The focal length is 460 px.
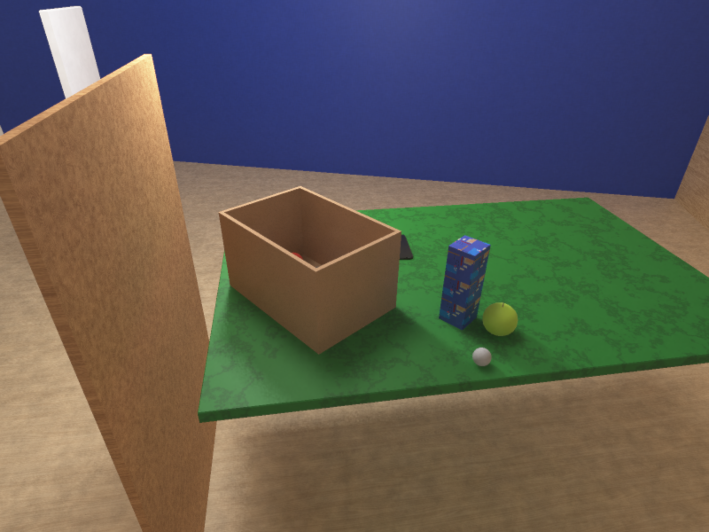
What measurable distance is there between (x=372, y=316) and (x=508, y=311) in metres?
0.318

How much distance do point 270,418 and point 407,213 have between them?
1.051m

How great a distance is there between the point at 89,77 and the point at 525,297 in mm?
2253

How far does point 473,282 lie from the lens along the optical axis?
104.2cm

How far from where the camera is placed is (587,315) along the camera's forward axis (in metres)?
1.160

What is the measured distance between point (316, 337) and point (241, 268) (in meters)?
0.300

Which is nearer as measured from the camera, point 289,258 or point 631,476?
point 289,258

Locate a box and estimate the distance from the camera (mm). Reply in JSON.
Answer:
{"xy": [463, 281], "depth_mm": 1041}

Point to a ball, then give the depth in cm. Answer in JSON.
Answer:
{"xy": [481, 356], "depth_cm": 97.6}

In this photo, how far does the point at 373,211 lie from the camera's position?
5.503 ft

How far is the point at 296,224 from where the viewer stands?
132.9 cm

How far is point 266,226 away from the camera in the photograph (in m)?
1.253

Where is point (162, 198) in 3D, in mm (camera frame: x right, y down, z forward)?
(-563, -199, 1335)

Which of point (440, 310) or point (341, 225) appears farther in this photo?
point (341, 225)

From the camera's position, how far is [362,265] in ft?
3.316

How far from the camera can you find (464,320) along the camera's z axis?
109.0 centimetres

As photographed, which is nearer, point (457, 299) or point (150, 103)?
point (457, 299)

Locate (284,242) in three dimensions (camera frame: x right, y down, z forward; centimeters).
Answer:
(-20.2, -6.8, 132.4)

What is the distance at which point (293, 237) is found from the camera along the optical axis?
134.1 cm
